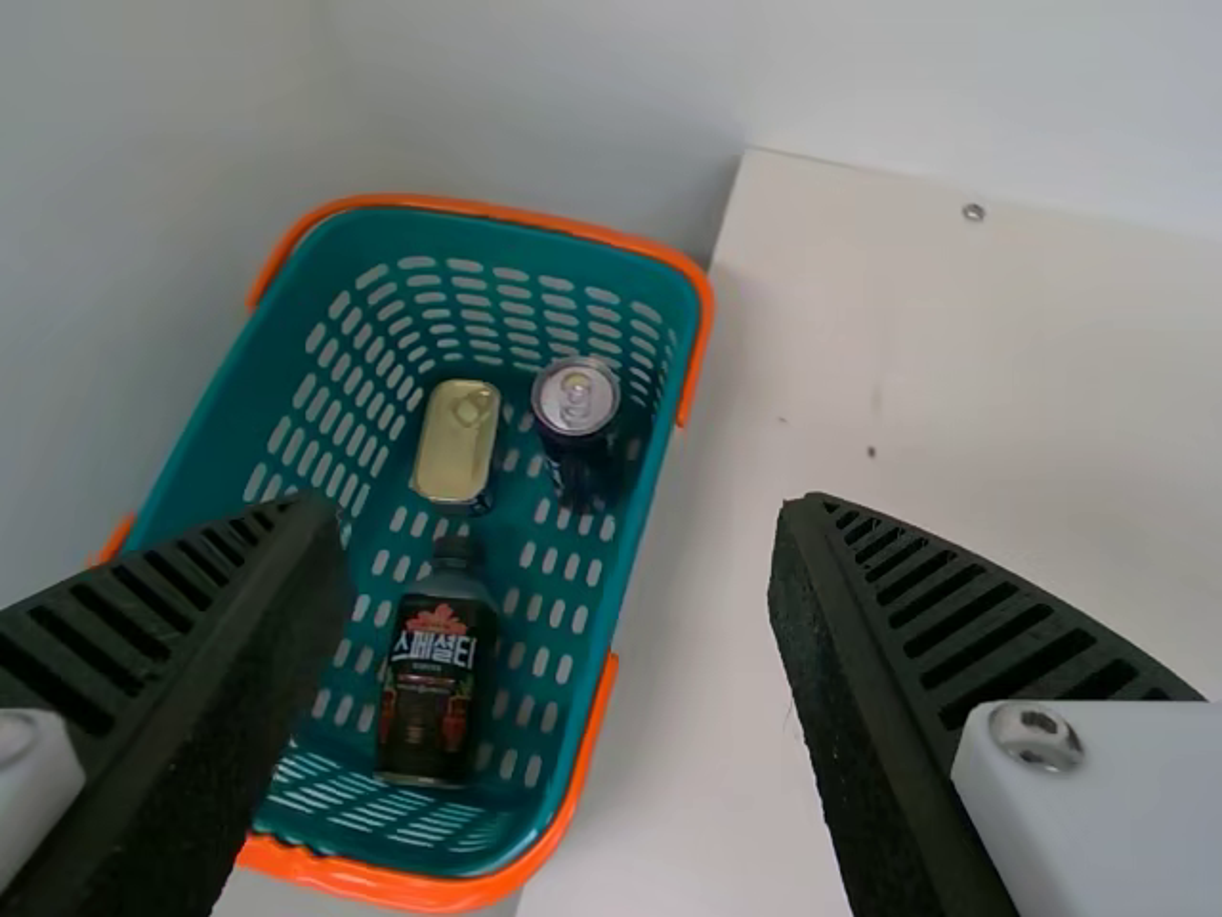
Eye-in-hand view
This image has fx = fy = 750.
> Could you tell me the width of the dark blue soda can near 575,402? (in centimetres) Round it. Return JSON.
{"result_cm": 5}
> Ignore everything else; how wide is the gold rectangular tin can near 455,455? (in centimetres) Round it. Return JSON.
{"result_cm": 6}
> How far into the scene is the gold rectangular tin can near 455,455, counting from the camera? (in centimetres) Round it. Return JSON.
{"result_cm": 56}
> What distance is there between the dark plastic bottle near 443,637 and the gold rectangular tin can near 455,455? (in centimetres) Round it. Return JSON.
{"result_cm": 14}
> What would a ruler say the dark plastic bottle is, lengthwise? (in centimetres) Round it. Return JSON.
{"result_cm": 16}
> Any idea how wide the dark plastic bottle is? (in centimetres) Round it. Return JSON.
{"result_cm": 7}
